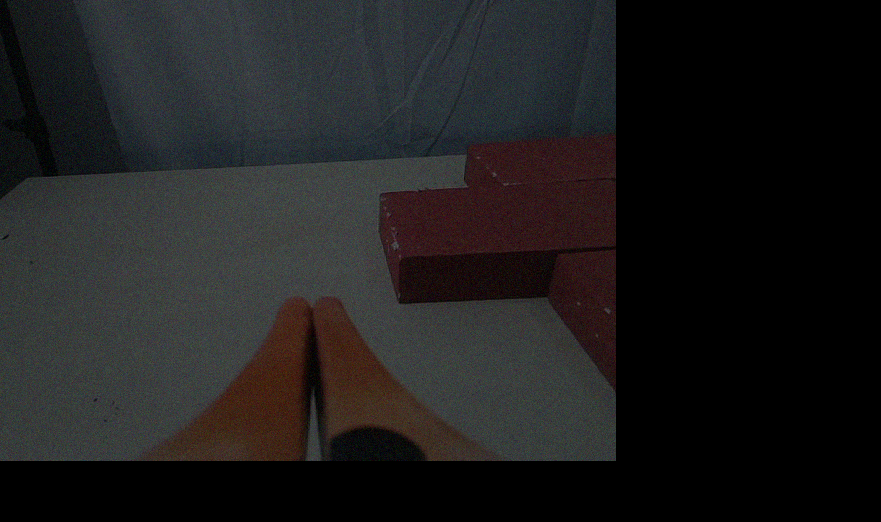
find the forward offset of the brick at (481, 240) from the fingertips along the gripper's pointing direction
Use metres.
0.268 meters
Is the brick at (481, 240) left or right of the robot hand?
right
